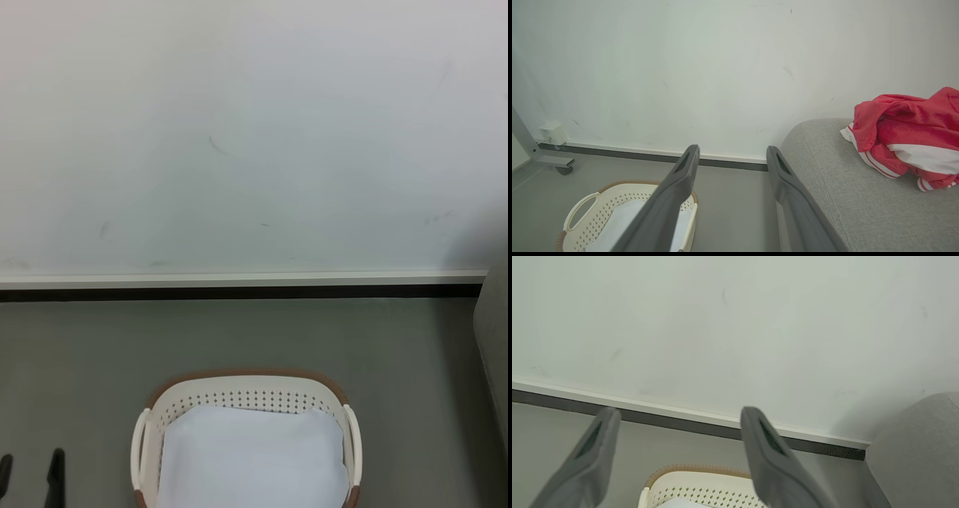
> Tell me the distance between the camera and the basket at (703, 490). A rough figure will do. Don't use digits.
fifty-four centimetres
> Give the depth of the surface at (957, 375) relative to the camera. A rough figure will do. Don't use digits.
eighty-four centimetres
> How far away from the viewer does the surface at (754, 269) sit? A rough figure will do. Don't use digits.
sixty-one centimetres
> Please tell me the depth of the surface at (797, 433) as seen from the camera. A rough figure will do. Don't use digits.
eighty-six centimetres
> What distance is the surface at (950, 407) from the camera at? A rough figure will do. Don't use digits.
sixty-five centimetres
